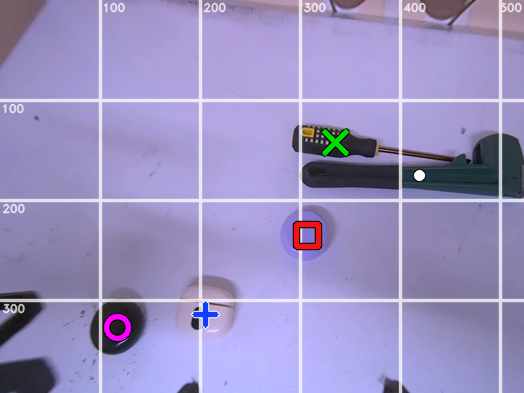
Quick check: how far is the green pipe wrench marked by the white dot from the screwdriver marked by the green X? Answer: About 9.2 centimeters
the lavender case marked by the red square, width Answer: About 4.9 centimeters
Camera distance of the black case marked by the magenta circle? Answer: About 26.9 centimeters
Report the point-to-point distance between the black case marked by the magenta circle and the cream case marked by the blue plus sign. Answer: About 8.9 centimeters
